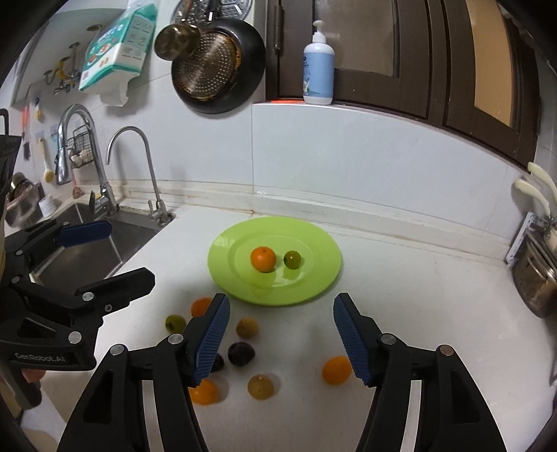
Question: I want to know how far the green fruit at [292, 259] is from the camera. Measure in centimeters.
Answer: 32.5 centimeters

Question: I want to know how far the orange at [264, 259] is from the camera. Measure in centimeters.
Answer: 32.2 centimeters

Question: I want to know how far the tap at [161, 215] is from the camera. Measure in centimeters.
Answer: 47.0 centimeters

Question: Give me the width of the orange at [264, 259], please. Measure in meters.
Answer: 0.038 meters

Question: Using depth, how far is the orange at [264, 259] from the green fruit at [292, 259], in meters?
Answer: 0.044 meters

